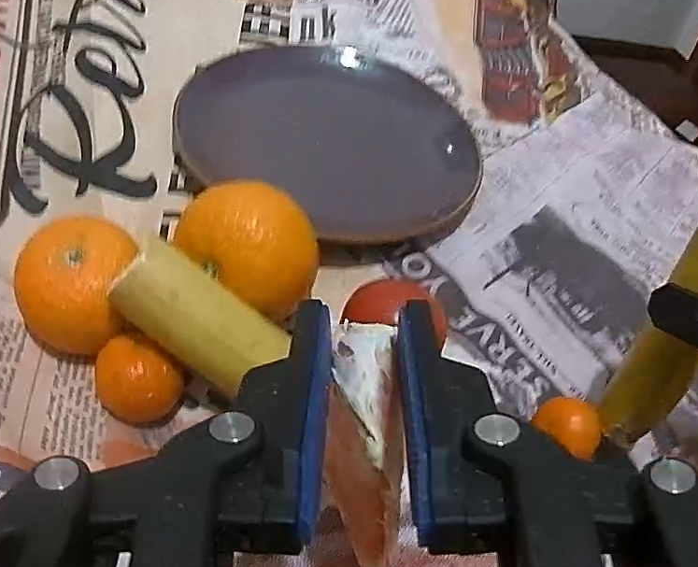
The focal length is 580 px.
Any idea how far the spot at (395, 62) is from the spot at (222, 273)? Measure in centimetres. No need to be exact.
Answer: 29cm
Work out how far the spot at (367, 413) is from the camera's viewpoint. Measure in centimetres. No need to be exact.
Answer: 12cm
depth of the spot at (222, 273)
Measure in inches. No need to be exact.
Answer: 9in
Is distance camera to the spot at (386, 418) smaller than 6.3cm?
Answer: nope
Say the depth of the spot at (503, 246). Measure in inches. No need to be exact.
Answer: 13in
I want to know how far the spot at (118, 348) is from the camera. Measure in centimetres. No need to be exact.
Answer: 22cm
